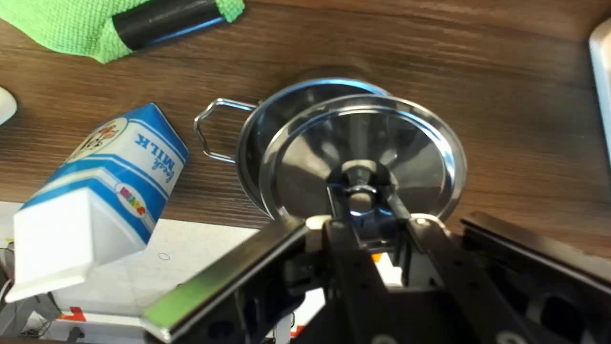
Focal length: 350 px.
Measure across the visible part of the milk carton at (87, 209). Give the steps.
Actual size ≈ 5.4 cm
Edges: (52, 176), (134, 253)
Size in the image = √((134 − 52)² + (253 − 176)²) = 112 px
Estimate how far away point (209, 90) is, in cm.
20.6
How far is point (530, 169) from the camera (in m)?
0.24
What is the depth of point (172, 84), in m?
0.20
